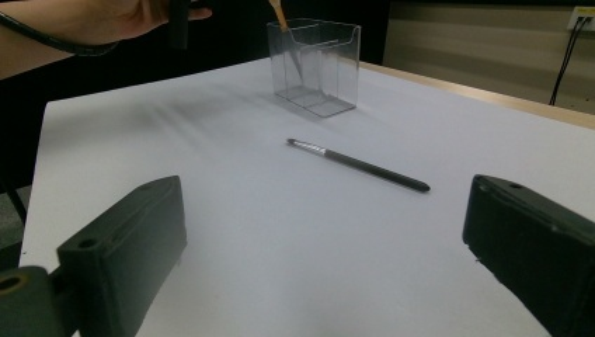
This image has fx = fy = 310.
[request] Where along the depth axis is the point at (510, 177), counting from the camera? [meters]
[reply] Around 0.255 meters.
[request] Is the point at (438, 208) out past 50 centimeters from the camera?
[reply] Nope.
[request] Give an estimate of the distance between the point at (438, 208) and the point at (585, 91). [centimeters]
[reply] Around 135.6 centimeters.
